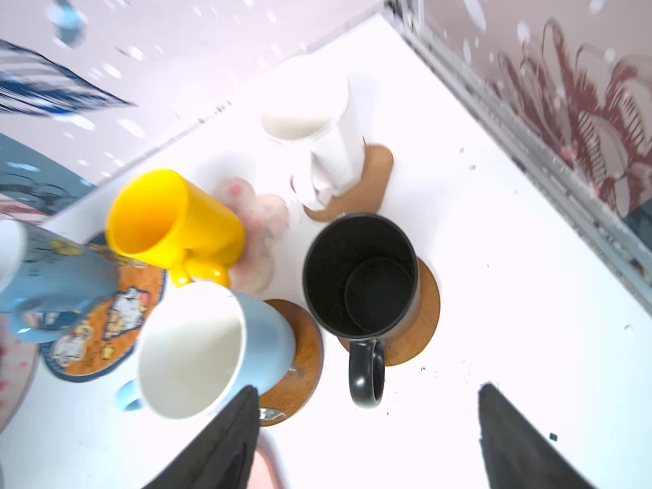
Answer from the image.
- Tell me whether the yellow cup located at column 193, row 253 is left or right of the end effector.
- left
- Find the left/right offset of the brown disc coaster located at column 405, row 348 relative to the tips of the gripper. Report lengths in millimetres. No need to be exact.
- right: 33 millimeters
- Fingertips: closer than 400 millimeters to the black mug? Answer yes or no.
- yes
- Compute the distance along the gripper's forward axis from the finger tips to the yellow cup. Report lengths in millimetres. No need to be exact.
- 167 millimeters
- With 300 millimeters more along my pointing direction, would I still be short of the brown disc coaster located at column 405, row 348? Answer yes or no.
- no
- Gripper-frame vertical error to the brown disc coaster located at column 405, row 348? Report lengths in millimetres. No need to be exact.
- down: 112 millimeters
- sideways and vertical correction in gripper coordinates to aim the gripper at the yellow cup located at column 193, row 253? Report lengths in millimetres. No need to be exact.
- left: 164 millimeters / down: 43 millimeters
